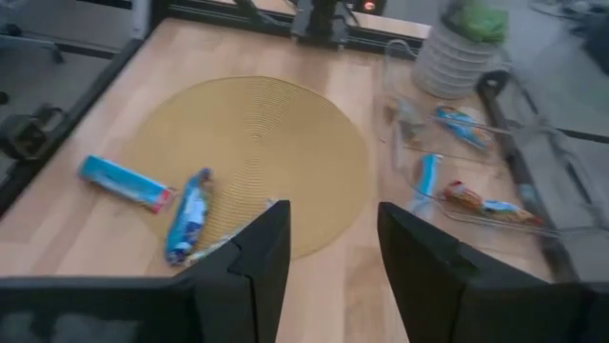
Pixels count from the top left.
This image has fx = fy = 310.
Comparing how far the spot at (x=324, y=54) and the spot at (x=114, y=143) are from the camera, the farther is the spot at (x=324, y=54).
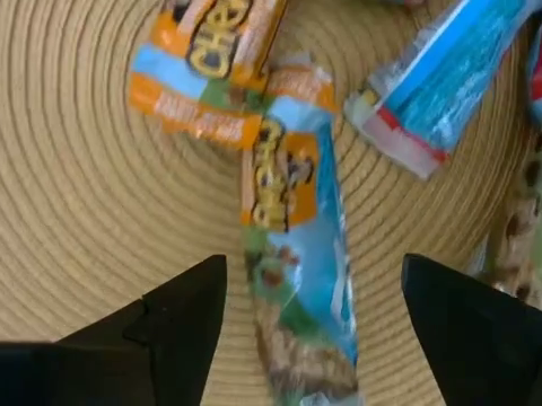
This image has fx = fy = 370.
Comparing how far the spot at (x=105, y=100) and the spot at (x=93, y=385) are from the camera, the farther is the spot at (x=105, y=100).
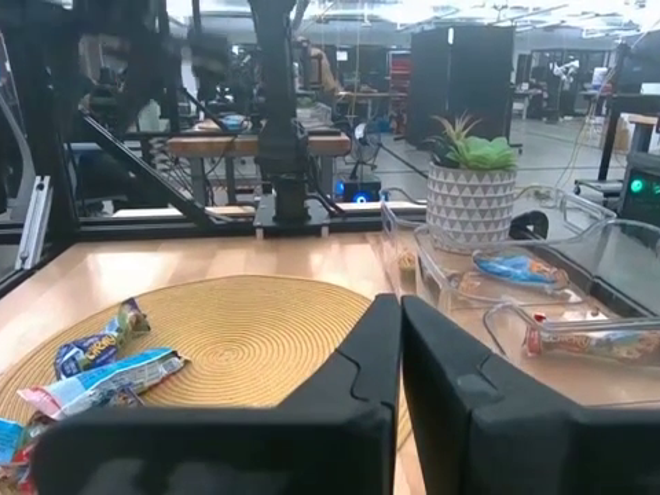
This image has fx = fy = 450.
Comparing how far the spot at (x=286, y=73) and the spot at (x=587, y=145) are from the camera, the farther is the spot at (x=587, y=145).
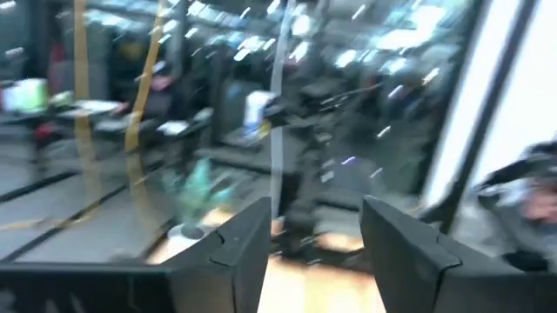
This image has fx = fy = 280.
Comparing how far the spot at (x=243, y=284) and the spot at (x=135, y=17) are from the camera, the farther is the spot at (x=135, y=17).
